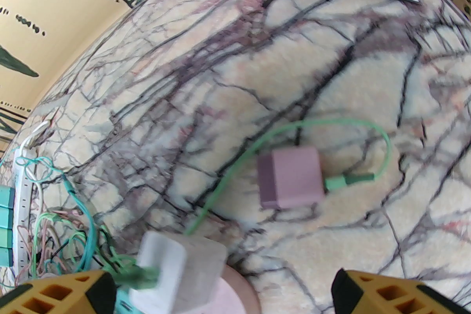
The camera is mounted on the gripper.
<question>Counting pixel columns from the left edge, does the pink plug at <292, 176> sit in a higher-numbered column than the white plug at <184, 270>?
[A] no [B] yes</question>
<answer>[B]</answer>
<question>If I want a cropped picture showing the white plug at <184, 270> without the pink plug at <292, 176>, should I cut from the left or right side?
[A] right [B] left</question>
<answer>[A]</answer>
